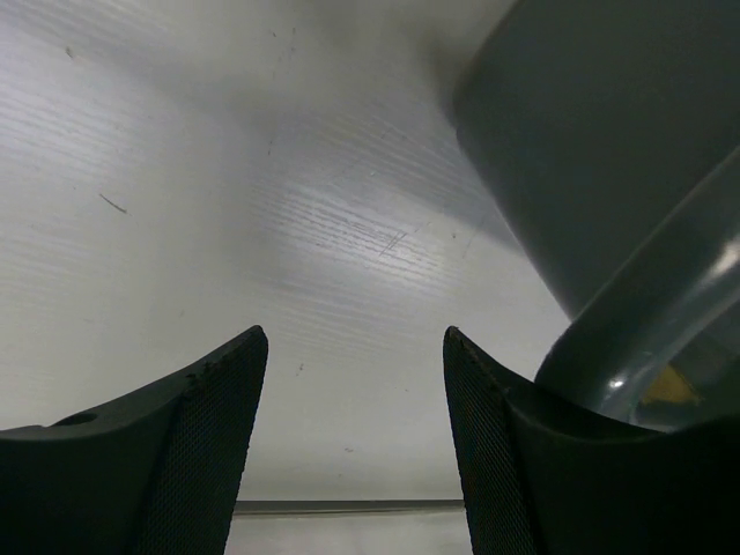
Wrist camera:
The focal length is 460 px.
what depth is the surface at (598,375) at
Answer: 8 cm
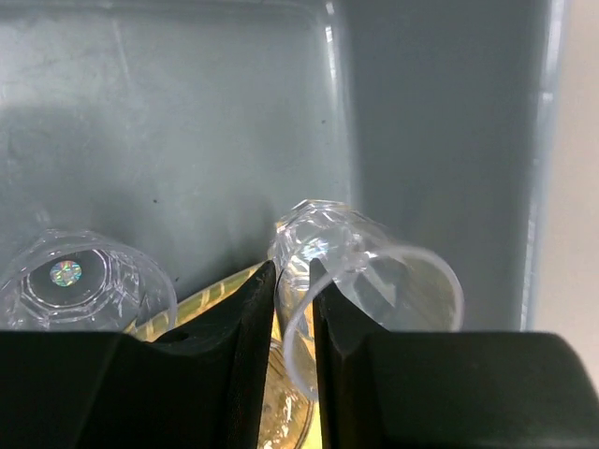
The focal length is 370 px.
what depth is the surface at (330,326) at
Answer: 8 cm
